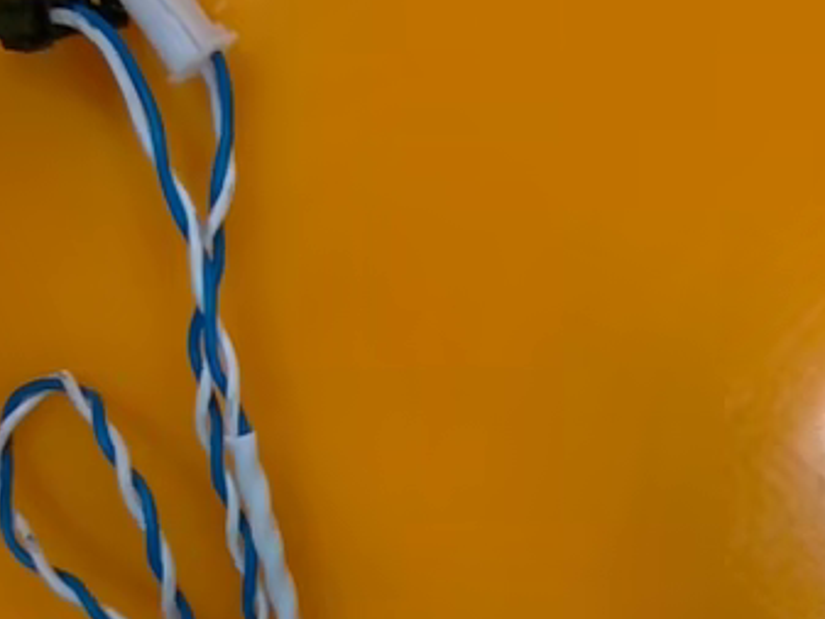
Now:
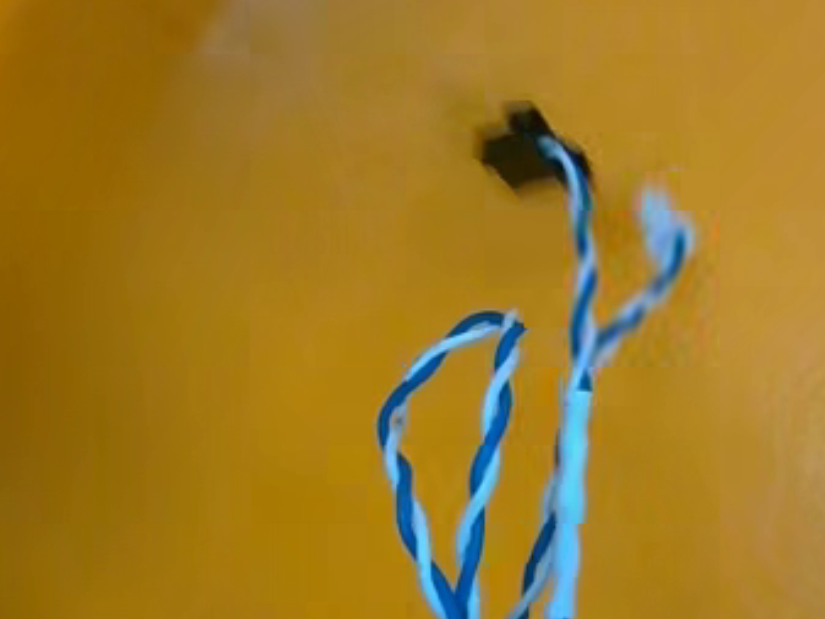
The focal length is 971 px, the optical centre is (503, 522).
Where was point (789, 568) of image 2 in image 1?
out of view
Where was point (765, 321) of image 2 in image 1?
[685, 367]
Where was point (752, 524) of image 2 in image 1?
[672, 618]
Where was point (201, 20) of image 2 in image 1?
out of view
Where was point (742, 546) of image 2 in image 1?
out of view
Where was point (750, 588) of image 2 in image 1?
out of view
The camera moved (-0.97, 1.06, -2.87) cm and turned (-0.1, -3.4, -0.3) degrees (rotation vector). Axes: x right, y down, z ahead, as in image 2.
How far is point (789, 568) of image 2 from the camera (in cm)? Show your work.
In image 1: out of view, so can't triangulate
Depth ~ 13.9 cm
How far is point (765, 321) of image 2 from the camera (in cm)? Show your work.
In image 1: (685, 367)
Lens distortion: small
Corrected for the turn = (685, 367) rotated by (0.1, 3.4, 0.3) degrees = (746, 364)
Disparity in y = 364 - 321 = 43 px
Pixels from centre = 364 - 522 = -158 px
Depth = (focal length * move down - pixels from centre * move ahead) / disparity = (971 * 1.06 - (-158) * (-2.87)) / 43 = (1029.26 - 453.46) / 43 = 575.8 / 43 = 13.4 cm
